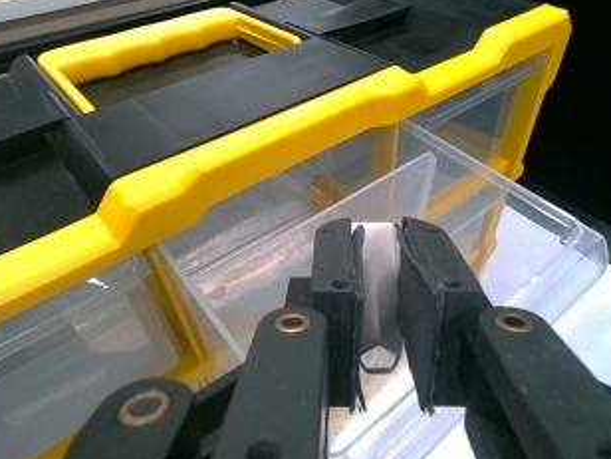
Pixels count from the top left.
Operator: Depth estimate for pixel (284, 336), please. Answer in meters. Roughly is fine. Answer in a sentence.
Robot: Along the camera's viewing axis, pixel (284, 336) is 0.07 meters out.
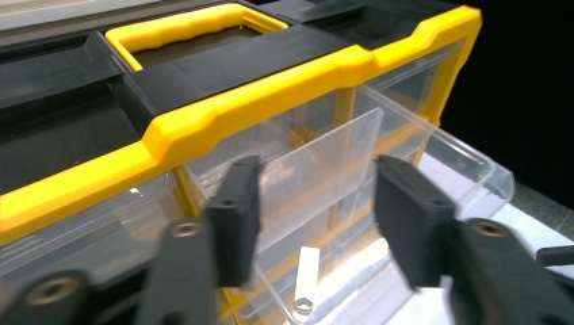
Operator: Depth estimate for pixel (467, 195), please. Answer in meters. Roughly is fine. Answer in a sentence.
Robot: Along the camera's viewing axis, pixel (467, 195) is 0.11 meters out.
